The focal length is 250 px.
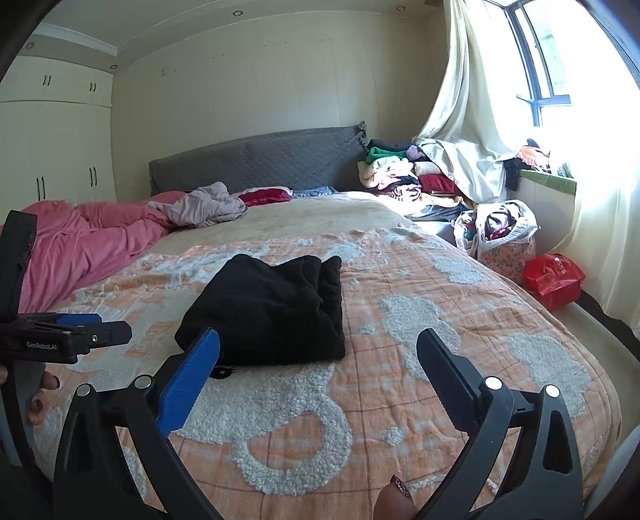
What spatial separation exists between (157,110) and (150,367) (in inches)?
117.33

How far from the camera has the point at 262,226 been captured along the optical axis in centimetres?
101.9

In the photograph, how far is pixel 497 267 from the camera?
3.724ft

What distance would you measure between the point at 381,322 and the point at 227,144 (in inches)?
91.64

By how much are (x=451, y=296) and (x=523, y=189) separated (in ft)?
5.52

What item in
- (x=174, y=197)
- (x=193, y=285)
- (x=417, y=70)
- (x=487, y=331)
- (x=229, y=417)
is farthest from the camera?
(x=417, y=70)

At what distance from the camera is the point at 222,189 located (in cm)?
131.8

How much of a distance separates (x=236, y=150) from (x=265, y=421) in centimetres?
229.6

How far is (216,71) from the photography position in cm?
186.0

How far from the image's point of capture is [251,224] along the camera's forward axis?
3.560ft

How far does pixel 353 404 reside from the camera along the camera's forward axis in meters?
0.19

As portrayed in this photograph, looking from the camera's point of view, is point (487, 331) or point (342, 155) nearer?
point (487, 331)

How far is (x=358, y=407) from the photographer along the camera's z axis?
0.619ft

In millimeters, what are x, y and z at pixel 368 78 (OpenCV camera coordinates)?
(515, -1879, 1957)

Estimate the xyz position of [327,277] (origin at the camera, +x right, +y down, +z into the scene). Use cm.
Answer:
(1.3, 2.2, 34.7)

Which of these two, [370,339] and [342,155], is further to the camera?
[342,155]

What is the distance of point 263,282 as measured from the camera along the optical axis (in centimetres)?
33.6
